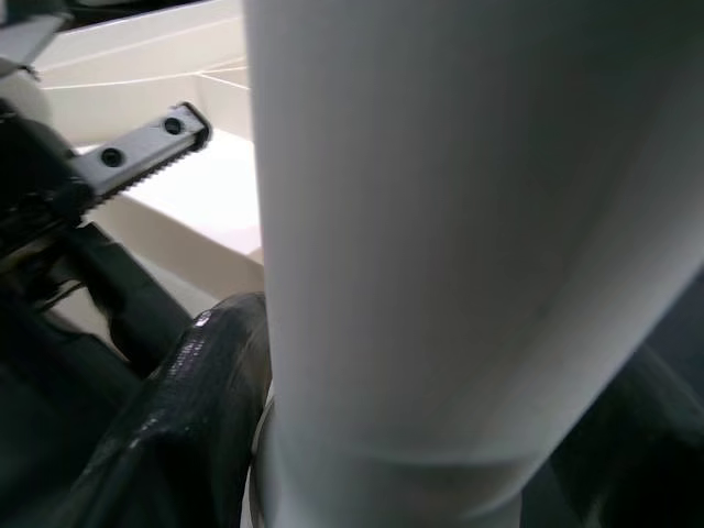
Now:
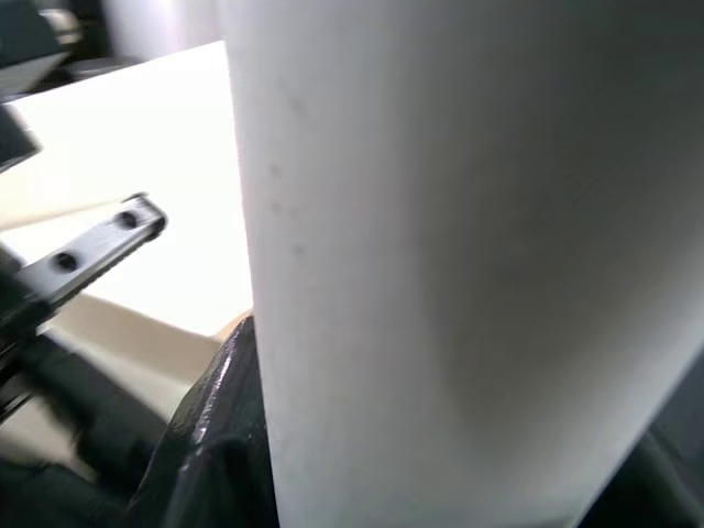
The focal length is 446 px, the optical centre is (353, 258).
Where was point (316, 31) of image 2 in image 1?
out of view
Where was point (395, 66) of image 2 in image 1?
out of view
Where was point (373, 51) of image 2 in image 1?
out of view
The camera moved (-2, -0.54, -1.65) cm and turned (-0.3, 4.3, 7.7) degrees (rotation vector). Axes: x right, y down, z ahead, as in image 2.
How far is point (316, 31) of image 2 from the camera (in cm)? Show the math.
In image 1: out of view, so can't triangulate
Depth ≈ 4.3 cm
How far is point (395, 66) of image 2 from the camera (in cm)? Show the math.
In image 1: out of view, so can't triangulate
Depth ≈ 4.2 cm
